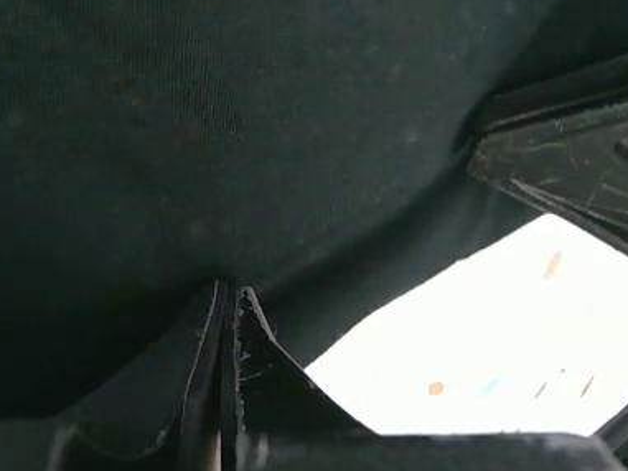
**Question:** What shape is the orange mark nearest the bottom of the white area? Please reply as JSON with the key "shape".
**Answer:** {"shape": "round"}

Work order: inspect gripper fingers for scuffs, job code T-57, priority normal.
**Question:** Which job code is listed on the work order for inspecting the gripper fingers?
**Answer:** The job code listed is T-57.

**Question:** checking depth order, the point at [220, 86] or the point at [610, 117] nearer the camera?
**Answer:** The point at [220, 86].

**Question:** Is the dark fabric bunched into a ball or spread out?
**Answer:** The dark fabric is spread out across much of the view.

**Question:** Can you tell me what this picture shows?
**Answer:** A close-up view shows dark fabric spread over much of the frame, with scuffed black gripper fingers at the bottom and right and a bright white area with small colored marks at the lower right.

